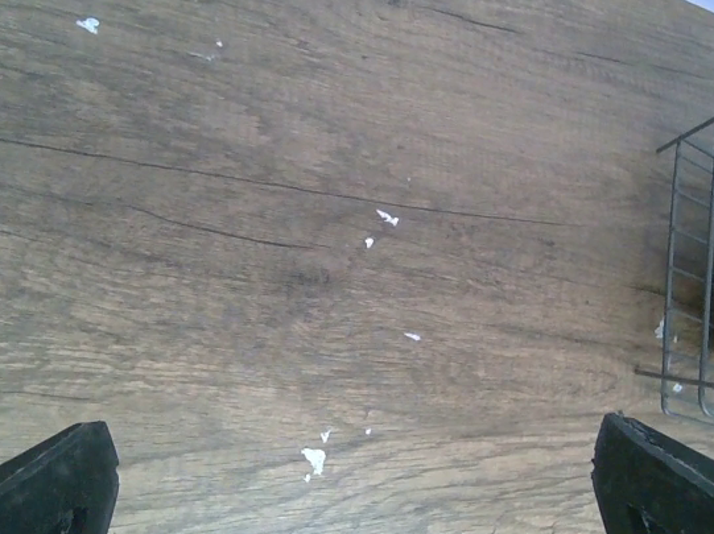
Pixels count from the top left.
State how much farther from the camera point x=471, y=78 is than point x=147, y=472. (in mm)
about 103 mm
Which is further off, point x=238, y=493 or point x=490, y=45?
point x=490, y=45
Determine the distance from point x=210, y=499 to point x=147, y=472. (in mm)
about 33 mm
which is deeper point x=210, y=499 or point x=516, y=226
point x=516, y=226
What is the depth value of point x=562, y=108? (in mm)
about 371 mm
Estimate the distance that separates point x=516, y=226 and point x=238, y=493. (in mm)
about 232 mm
